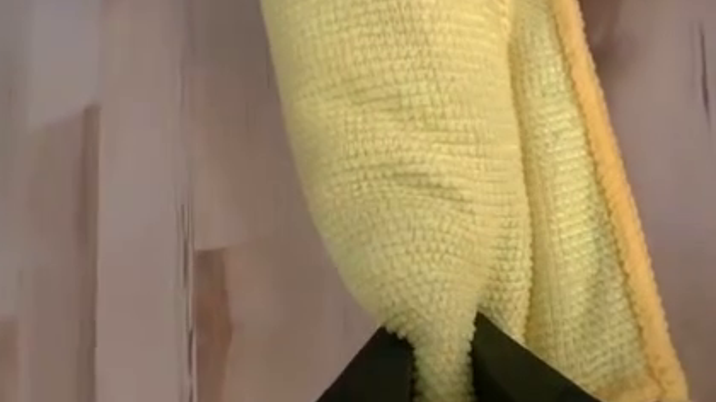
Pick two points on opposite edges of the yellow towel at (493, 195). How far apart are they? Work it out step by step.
Actual size ≈ 5.5 cm
Opposite edges: (326, 243), (619, 159)
Size in pixels = √((619 - 326)² + (243 - 159)²) = 305 px
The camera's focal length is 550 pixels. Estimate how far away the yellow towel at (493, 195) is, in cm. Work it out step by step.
Distance from the camera = focal length × actual size / size in pixels = 550 × 5.5 / 305 = 9.9 cm
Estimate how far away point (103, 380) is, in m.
0.143
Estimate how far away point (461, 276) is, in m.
0.097
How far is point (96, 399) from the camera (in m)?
0.144
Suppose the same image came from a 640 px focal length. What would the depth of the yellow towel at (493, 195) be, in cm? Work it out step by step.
Distance from the camera = focal length × actual size / size in pixels = 640 × 5.5 / 305 = 11.5 cm
